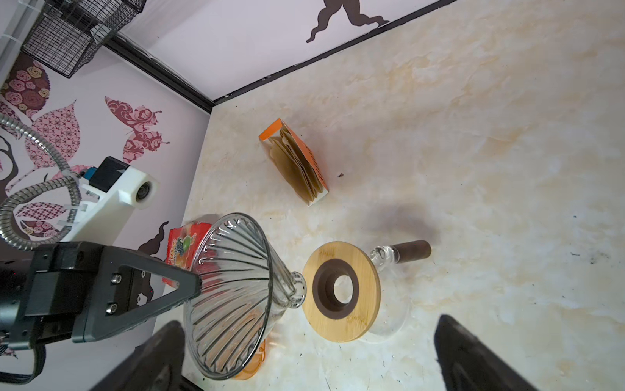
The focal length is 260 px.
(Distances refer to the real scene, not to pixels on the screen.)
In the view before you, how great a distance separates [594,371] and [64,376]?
0.942m

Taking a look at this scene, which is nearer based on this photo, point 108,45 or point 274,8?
point 274,8

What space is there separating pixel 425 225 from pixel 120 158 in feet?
2.566

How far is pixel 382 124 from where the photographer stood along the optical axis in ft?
1.514

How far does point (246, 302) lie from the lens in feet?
0.749

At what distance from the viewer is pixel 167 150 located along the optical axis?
799mm

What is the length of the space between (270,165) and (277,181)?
0.172 ft

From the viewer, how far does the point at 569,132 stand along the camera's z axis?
12.16 inches

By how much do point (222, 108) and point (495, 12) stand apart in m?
0.726

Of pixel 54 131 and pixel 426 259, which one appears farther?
pixel 54 131

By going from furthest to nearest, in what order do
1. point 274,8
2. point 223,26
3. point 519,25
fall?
point 223,26 → point 274,8 → point 519,25

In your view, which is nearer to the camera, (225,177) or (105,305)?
(105,305)

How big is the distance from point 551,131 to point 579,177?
6.2cm

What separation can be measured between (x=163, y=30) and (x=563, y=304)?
0.917m

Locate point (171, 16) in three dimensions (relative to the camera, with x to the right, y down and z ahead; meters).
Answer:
(-0.351, -0.418, 0.614)

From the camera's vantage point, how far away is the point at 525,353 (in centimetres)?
28.2

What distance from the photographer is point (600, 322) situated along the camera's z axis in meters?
0.258

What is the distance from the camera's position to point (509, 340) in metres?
0.292

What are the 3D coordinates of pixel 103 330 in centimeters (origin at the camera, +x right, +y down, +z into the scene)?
(-16.0, 9.7, 19.6)

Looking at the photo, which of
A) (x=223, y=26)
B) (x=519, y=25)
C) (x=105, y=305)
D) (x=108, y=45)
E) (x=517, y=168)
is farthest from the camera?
(x=108, y=45)

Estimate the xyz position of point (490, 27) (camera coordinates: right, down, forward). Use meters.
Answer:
(0.281, -0.248, 0.397)

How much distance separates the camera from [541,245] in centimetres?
29.7

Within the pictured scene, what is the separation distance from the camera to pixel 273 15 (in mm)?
578
